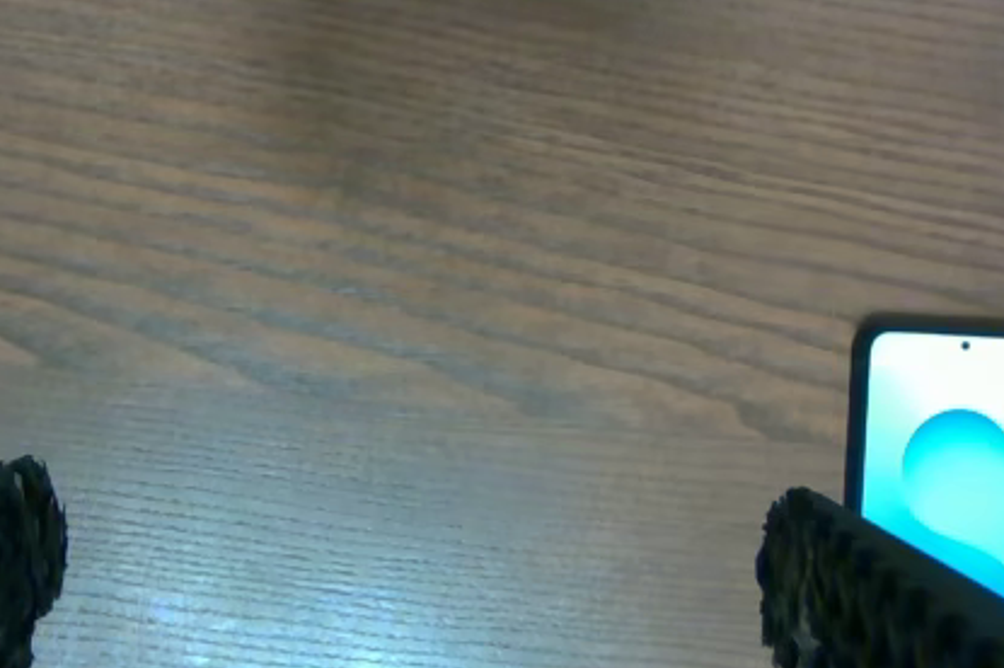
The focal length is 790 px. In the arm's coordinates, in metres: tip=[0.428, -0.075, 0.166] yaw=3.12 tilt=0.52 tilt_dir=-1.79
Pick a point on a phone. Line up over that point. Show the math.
Phone: at (956, 378)
Where the gripper would land: (352, 386)
Error right in the image: about 0.212 m
Error up in the image: about 0.003 m
Image right, in the arm's axes = (cos(yaw), sin(yaw)) = (cos(3.12), sin(3.12)) = (-1.000, 0.022)
Image up, in the arm's axes = (-sin(yaw), cos(yaw)) = (-0.022, -1.000)
Move = error right * image right + error up * image up = 0.212 * (-1.000, 0.022) + 0.003 * (-0.022, -1.000) = (-0.212, 0.002) m
Target = tip + move = (0.428, -0.075) + (-0.212, 0.002) = (0.216, -0.073) m
Distance to move = sqrt((-0.212)^2 + 0.002^2) = 0.212 m
Lined up already (within 0.02 m)? 0.212 >= 0.02, so no
